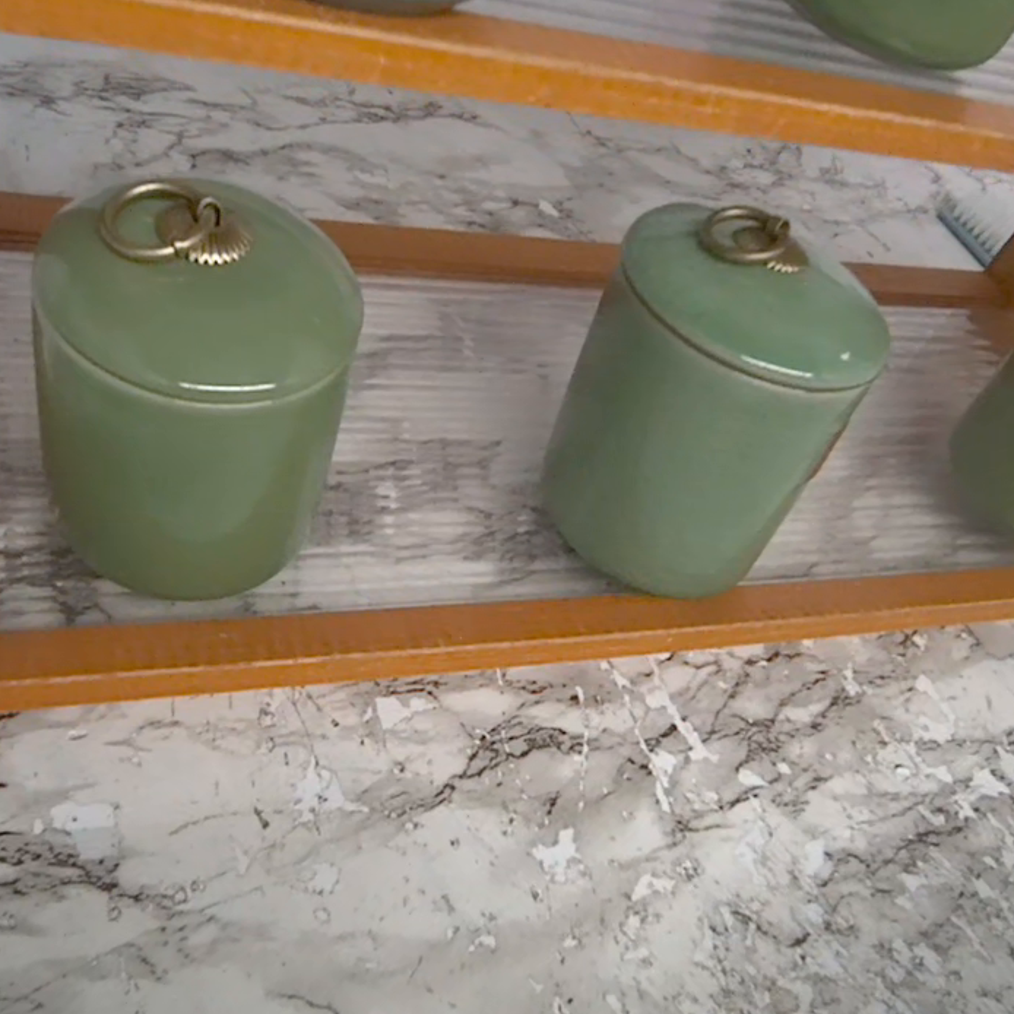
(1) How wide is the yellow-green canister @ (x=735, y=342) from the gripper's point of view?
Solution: I'd estimate 73 mm.
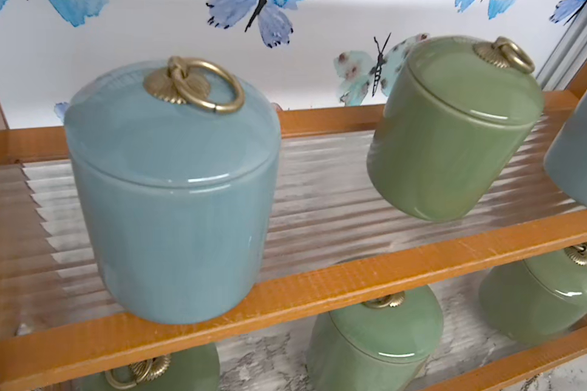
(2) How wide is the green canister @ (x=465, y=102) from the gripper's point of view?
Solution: I'd estimate 70 mm.
